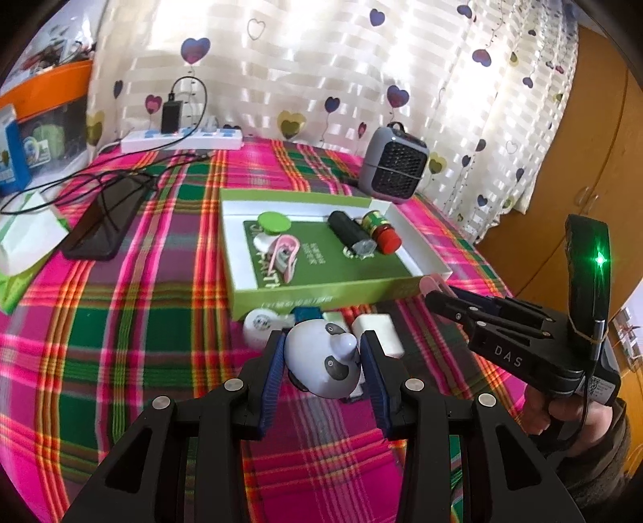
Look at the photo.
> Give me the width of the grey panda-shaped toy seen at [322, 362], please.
Somewhere near 33 mm.
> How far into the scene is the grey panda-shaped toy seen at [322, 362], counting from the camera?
Roughly 104 mm.
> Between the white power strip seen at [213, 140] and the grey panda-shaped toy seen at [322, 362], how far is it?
The distance is about 454 mm.
